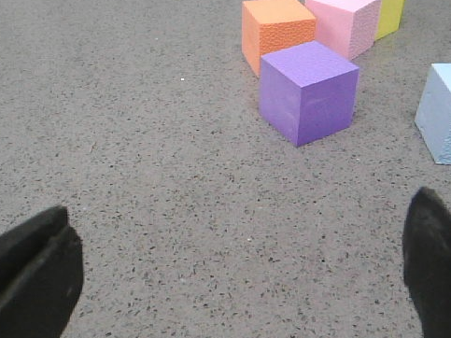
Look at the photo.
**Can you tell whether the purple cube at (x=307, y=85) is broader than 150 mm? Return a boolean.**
false

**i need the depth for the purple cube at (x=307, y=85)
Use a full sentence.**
Looking through the camera, the purple cube at (x=307, y=85) is about 35.2 cm away.

